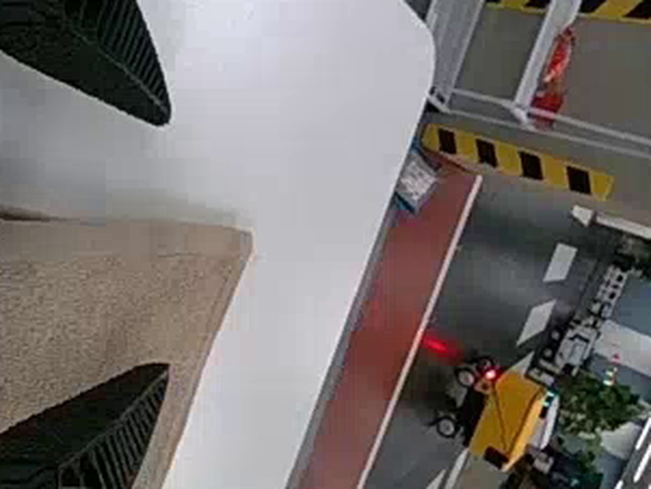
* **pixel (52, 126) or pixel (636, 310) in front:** pixel (52, 126)
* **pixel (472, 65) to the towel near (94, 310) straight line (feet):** 7
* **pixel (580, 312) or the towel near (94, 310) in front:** towel near (94, 310)
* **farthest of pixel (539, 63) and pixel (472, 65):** pixel (472, 65)
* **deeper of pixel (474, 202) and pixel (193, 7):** pixel (474, 202)
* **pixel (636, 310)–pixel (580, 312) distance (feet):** 9
